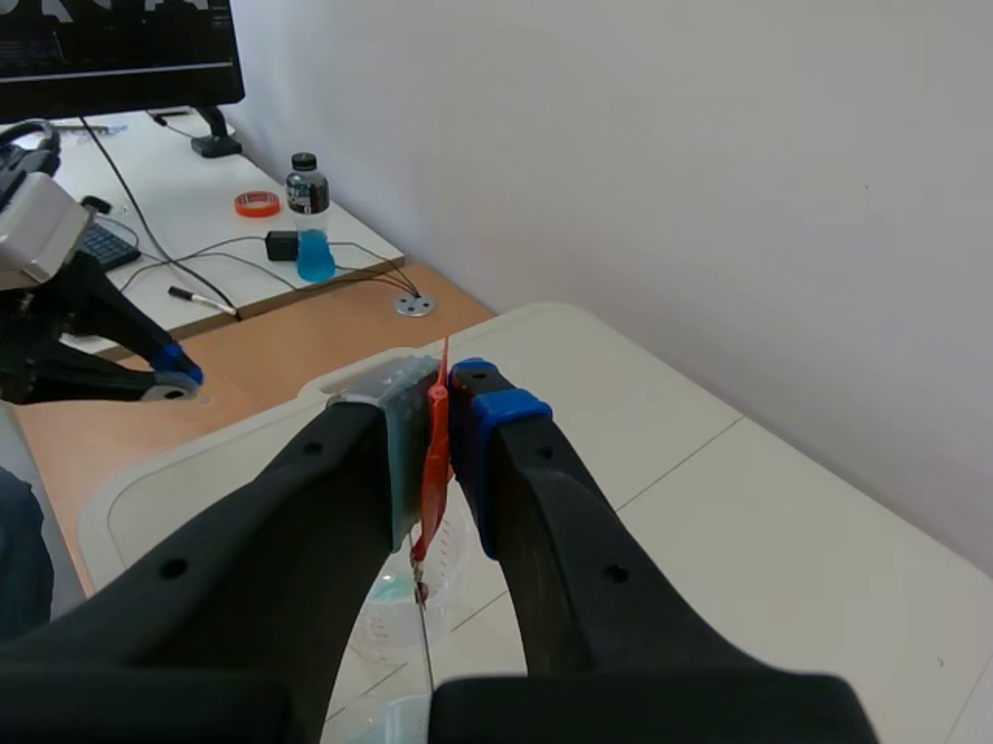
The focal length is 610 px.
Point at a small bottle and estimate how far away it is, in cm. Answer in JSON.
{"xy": [307, 194], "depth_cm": 102.4}
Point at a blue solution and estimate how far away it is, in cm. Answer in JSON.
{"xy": [315, 262], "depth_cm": 112.5}
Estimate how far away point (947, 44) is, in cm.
49.4
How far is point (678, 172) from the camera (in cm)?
72.4
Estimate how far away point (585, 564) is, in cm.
6.7
